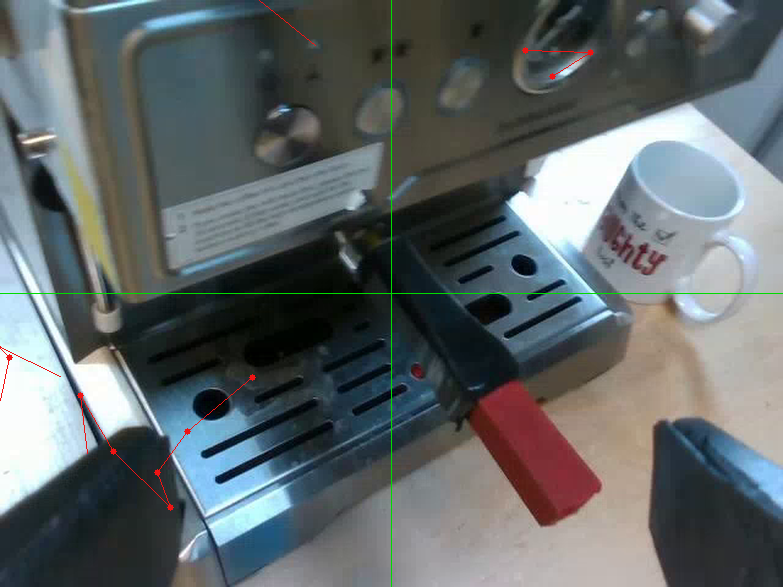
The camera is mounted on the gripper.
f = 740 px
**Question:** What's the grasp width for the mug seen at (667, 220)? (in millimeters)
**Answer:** 104 mm

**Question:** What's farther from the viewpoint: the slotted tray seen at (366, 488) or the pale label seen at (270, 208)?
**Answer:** the slotted tray

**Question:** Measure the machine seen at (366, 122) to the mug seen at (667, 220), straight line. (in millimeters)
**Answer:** 336 mm

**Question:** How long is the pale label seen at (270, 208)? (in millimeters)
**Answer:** 69 mm

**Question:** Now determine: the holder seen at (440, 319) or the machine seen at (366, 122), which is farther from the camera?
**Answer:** the holder

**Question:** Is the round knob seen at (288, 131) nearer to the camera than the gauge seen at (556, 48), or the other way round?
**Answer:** the round knob

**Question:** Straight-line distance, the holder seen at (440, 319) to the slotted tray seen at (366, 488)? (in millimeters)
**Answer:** 172 mm

